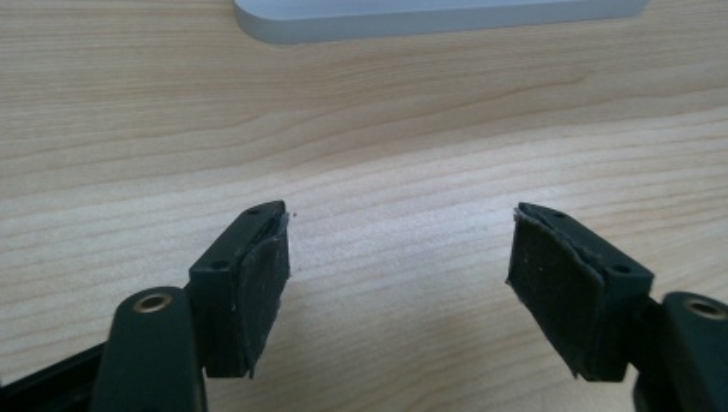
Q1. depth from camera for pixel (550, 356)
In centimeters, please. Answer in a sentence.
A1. The distance from the camera to pixel (550, 356) is 11.6 centimeters.

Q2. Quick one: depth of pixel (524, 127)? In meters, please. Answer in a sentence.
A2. From the viewpoint of this photo, pixel (524, 127) is 0.163 meters away.

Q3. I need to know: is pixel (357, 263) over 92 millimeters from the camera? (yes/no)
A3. yes

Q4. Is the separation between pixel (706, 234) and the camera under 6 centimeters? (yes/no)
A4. no

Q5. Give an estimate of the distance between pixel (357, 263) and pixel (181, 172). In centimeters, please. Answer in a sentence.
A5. A string stretched from pixel (357, 263) to pixel (181, 172) would measure 7.1 centimeters.

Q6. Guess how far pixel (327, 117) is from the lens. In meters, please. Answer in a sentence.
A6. The camera is separated from pixel (327, 117) by 0.152 meters.

